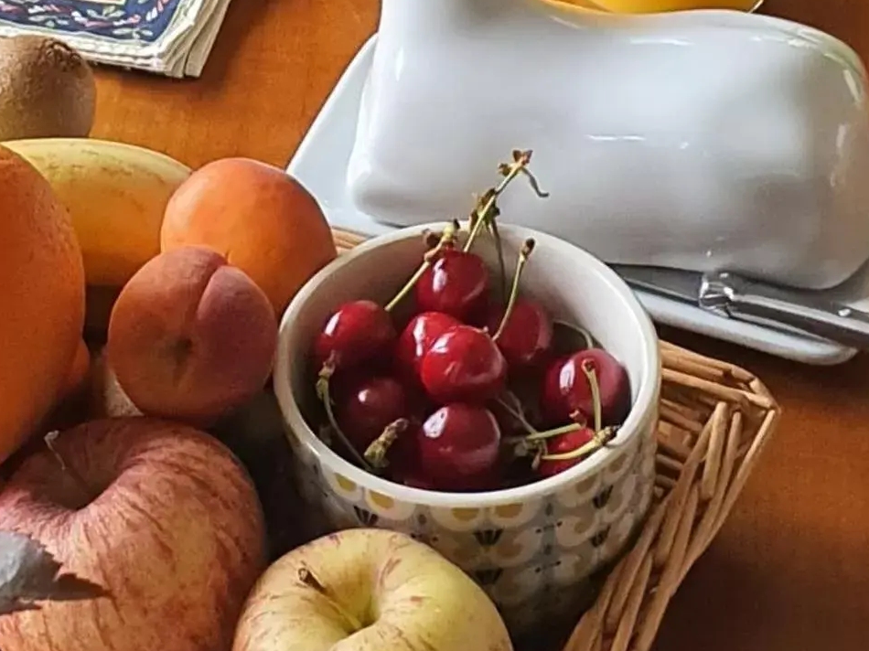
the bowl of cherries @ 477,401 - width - 11.8 cm
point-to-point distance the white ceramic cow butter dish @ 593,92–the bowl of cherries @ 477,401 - 15.4 cm
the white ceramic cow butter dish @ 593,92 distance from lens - 100.6 cm
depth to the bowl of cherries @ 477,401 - 89.0 cm
